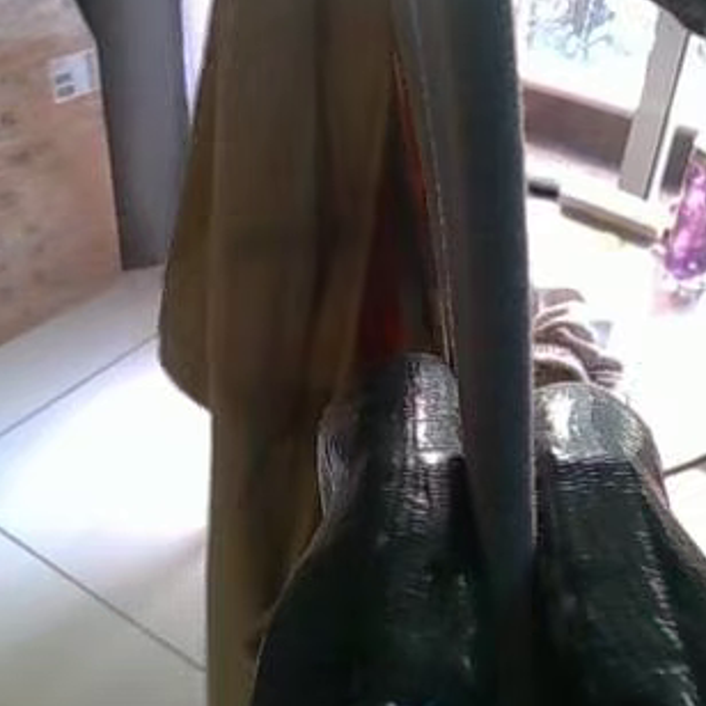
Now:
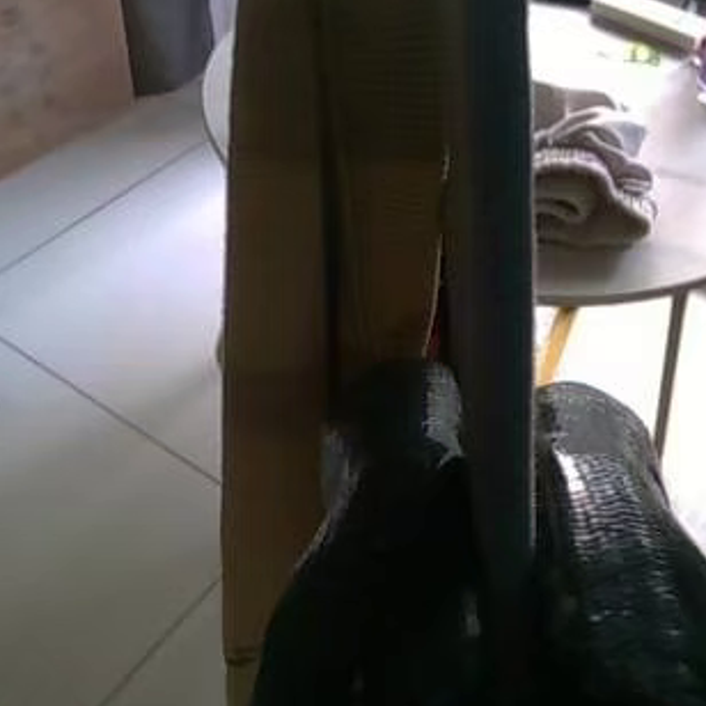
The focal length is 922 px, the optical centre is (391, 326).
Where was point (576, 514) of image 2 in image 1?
on the gripper
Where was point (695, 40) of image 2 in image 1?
[658, 230]
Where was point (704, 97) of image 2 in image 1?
[669, 285]
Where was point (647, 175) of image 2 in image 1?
[618, 366]
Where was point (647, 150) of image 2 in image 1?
[617, 342]
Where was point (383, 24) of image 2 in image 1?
moved
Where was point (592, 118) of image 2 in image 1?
[566, 309]
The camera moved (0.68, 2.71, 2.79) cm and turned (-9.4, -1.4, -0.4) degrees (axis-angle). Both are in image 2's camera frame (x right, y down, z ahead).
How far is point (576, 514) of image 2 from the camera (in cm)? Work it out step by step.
Match in image 1: it moves with the camera, so can't triangulate
Depth ≈ 6.7 cm
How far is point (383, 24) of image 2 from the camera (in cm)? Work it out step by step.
Match in image 1: it moved, so can't triangulate
Depth ≈ 11.3 cm
